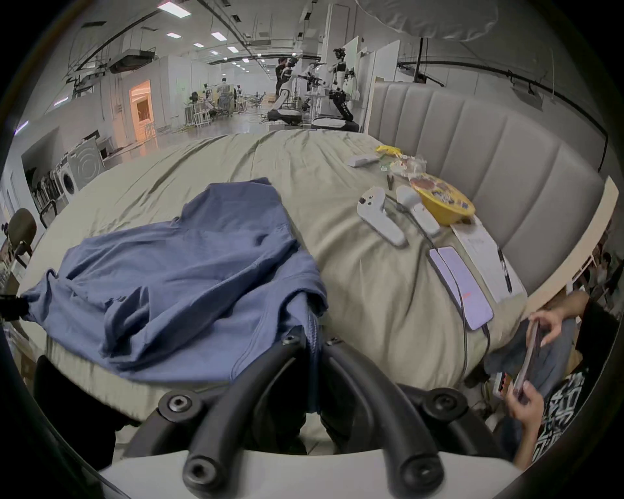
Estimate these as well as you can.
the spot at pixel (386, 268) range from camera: 25.9 centimetres
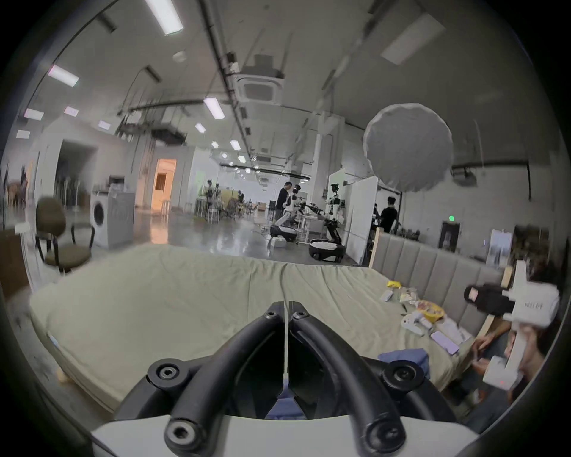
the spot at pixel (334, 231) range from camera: 326.2 centimetres
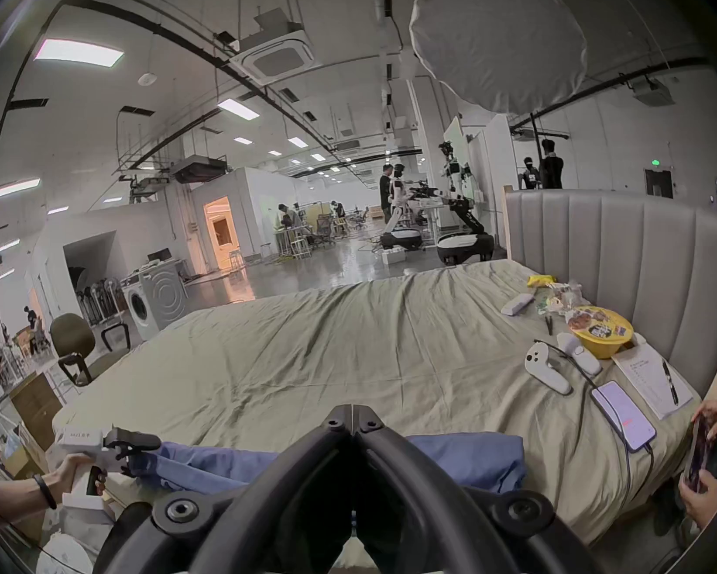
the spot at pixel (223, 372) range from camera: 62.7 centimetres
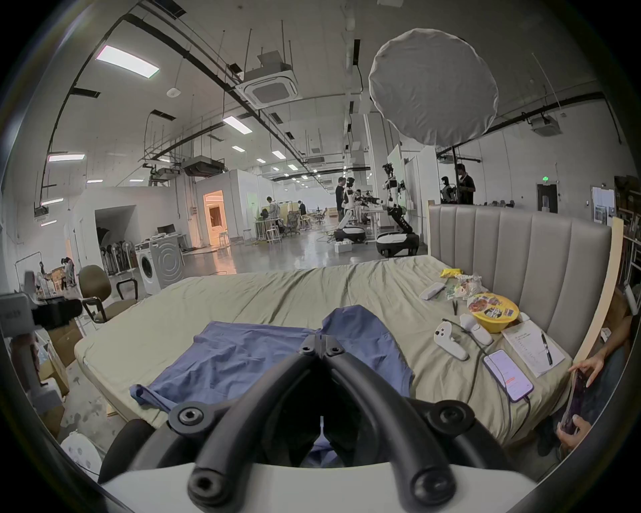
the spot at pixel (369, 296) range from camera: 77.5 centimetres
